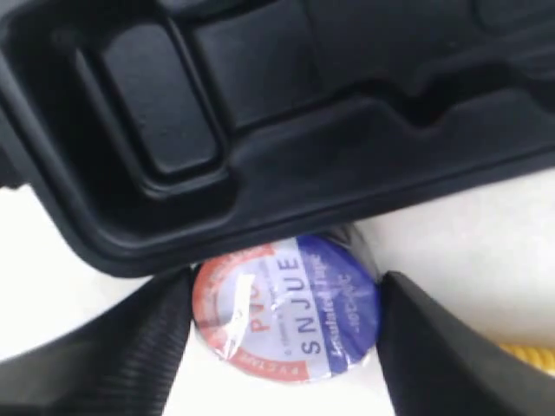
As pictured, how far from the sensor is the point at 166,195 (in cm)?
11.1

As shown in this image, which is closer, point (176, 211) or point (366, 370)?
point (176, 211)

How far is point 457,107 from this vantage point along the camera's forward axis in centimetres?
8.3

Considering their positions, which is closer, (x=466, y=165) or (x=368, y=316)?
(x=466, y=165)

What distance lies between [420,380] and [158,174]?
0.257 ft

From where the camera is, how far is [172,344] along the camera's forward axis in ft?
0.336

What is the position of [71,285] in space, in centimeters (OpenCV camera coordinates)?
(-6.6, 3.1, 13.9)

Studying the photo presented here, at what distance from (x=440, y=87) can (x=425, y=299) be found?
0.047 meters

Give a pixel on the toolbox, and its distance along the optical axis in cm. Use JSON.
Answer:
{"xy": [261, 130], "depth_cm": 9.4}

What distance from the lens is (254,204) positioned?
0.095 meters

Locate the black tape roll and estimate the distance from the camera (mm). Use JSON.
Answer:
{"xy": [286, 307], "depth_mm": 108}

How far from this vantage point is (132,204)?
111mm

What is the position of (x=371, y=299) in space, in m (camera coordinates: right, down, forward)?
(0.023, 0.027, 0.106)

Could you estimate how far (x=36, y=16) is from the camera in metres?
0.087

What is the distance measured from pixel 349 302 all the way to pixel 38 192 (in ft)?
0.250

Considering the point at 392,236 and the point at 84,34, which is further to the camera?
the point at 392,236

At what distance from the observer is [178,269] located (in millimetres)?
107

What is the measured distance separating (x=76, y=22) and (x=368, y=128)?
66 mm

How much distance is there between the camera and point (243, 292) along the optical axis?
0.108 metres
